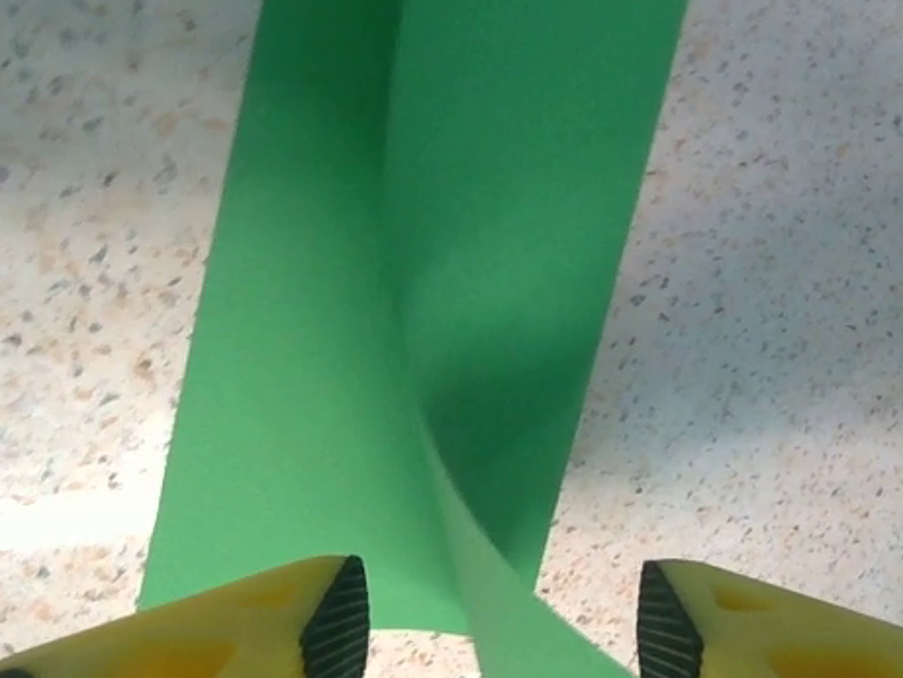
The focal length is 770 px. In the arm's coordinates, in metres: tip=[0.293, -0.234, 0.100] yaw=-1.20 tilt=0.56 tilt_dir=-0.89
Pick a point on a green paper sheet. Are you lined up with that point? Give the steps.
Green paper sheet: pixel (473, 12)
Spot straight below the gripper: (293, 364)
Offset right in the image ≈ 0.044 m
Offset up in the image ≈ 0.073 m
Image right, in the arm's axes = (cos(yaw), sin(yaw)) = (cos(-1.20), sin(-1.20)) = (0.362, -0.932)
Image up, in the arm's axes = (-sin(yaw), cos(yaw)) = (0.932, 0.362)
Move = offset right × image right + offset up × image up = 0.044 × (0.362, -0.932) + 0.073 × (0.932, 0.362) = (0.084, -0.015) m
New position = tip + move = (0.293, -0.234) + (0.084, -0.015) = (0.377, -0.249) m
Length of the move = √(0.084² + (-0.015)²) = 0.085 m
Lined up (within 0.02 m)? 0.085 ≥ 0.02, so no
